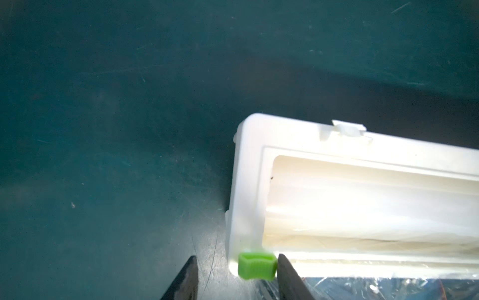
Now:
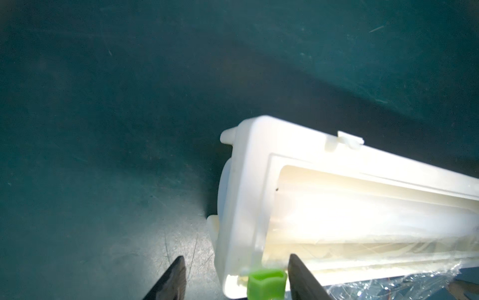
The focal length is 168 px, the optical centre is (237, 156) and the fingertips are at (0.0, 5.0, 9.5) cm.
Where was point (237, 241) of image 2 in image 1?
[237, 224]
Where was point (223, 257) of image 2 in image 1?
[229, 240]
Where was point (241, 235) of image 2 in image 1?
[240, 220]
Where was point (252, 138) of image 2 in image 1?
[245, 133]
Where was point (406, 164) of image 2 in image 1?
[427, 149]
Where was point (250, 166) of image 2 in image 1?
[244, 158]
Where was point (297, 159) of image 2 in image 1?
[290, 149]
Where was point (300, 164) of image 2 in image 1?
[293, 154]
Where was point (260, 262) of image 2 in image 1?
[260, 244]
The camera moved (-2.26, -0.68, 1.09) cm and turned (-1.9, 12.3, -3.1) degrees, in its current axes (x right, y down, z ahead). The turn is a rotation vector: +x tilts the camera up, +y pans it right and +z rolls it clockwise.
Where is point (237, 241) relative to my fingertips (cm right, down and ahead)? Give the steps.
Match in image 1: (237, 224)
Lens distortion: small
Without the rotation = (237, 224) rotated by (1.9, -12.3, 3.1) degrees = (197, 218)
Parallax in x = 197 - 237 = -40 px
Pixels from centre = 197 - 237 = -40 px
Depth = (focal length × move right - pixels from centre × move ahead) / parallax = (168 × (-2.26) - (-40) × 1.09) / (-40) = (-379.68 - (-43.6)) / (-40) = -336.08 / (-40) = 8.4 cm
Right of the camera ≈ 0.0 cm
Down from the camera ≈ 4.0 cm
Offset = (right, down, depth) - fingertips = (0.0, 4.0, 8.4) - (0.0, 5.0, 9.5) = (0.0, -1.0, -1.1) cm
Between the fingers? maybe
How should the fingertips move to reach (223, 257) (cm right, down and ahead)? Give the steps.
Match in image 1: (229, 240)
Lens distortion: small
Without the rotation = (229, 240) rotated by (1.9, -12.3, 3.1) degrees = (188, 235)
Parallax in x = 188 - 223 = -35 px
Pixels from centre = 188 - 237 = -49 px
Depth = (focal length × move right - pixels from centre × move ahead) / parallax = (168 × (-2.26) - (-49) × 1.09) / (-35) = (-379.68 - (-53.41)) / (-35) = -326.27 / (-35) = 9.3 cm
Right of the camera ≈ -0.8 cm
Down from the camera ≈ 5.3 cm
Offset = (right, down, depth) - fingertips = (-0.8, 5.3, 9.3) - (0.0, 5.0, 9.5) = (-0.8, 0.3, -0.2) cm
Between the fingers? yes
